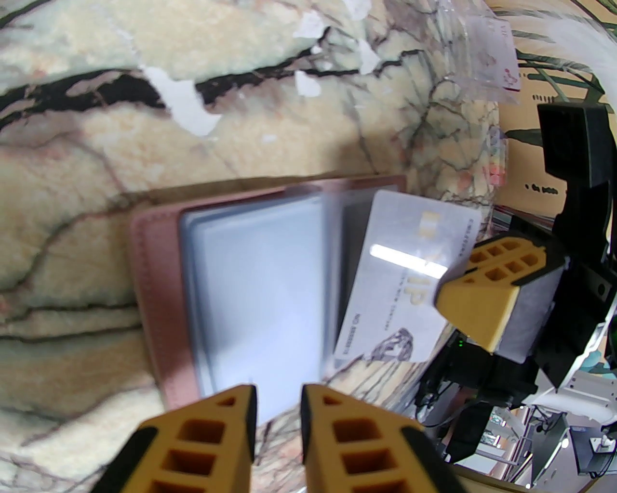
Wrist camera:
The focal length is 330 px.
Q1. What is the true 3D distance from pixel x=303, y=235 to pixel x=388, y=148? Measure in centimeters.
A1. 9.3cm

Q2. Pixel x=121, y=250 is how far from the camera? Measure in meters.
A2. 0.086m

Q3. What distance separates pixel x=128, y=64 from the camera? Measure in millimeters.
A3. 75mm

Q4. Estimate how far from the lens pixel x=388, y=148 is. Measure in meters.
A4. 0.175m

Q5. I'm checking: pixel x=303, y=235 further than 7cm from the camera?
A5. yes

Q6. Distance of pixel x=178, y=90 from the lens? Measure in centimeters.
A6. 8.8cm

